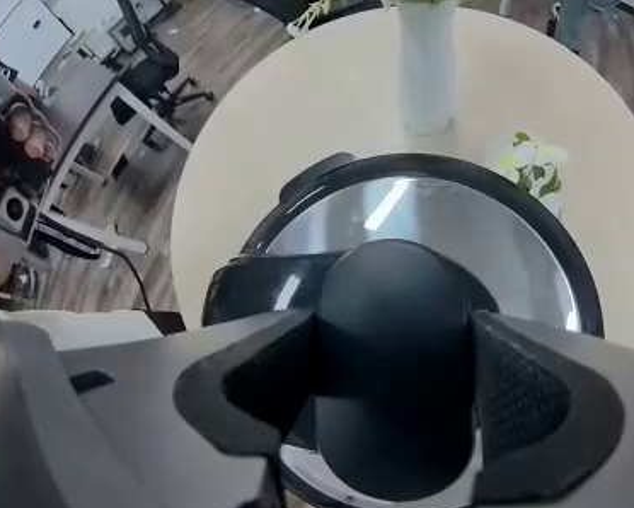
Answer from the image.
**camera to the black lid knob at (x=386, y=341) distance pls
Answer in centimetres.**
The camera is 10.1 cm from the black lid knob at (x=386, y=341).

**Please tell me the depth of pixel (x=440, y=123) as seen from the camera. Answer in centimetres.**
Approximately 36.4 cm.

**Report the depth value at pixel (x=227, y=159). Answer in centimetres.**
About 55.4 cm from the camera.

